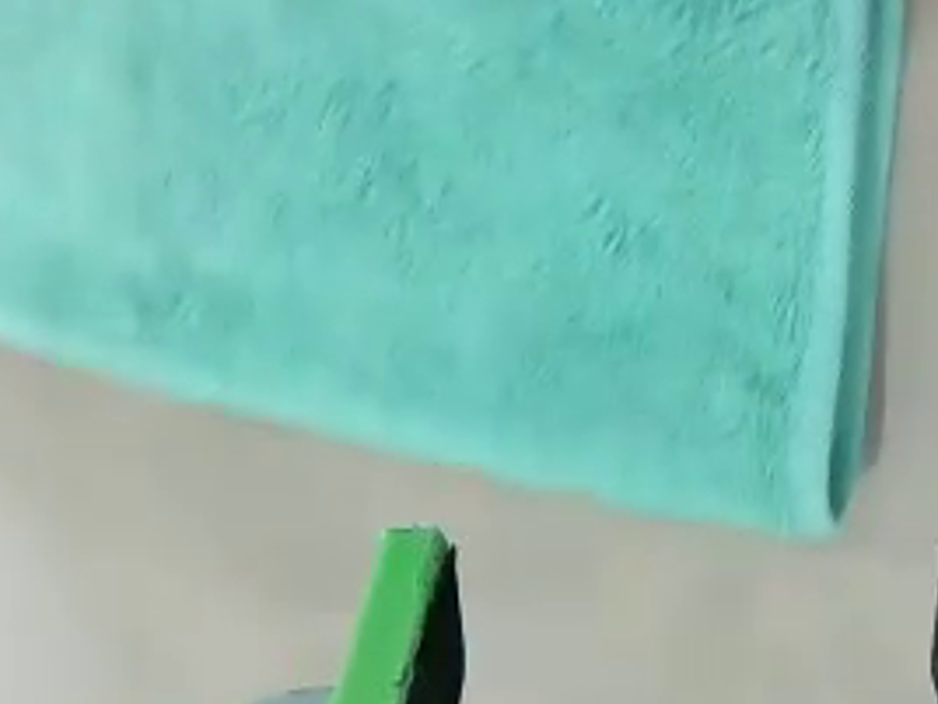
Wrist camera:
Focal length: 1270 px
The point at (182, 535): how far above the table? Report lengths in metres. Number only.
0.000
